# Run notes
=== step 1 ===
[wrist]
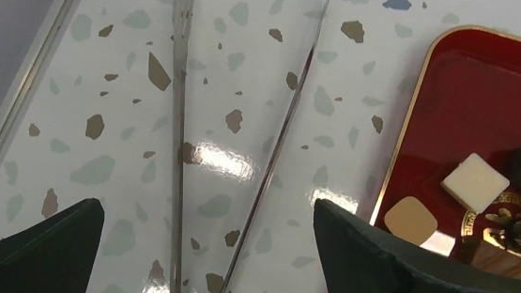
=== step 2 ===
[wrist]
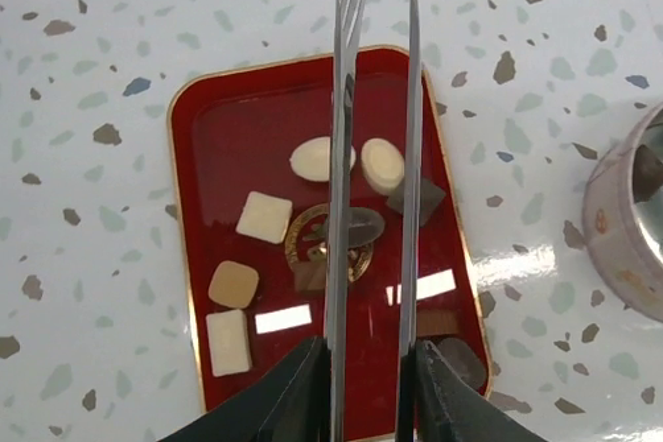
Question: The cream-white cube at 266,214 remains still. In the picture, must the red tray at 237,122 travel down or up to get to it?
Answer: down

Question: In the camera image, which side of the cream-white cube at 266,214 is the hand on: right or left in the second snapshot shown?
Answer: right

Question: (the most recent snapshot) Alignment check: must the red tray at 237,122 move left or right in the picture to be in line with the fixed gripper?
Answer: right

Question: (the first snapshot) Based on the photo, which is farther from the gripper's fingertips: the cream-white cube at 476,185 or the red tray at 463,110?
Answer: the red tray

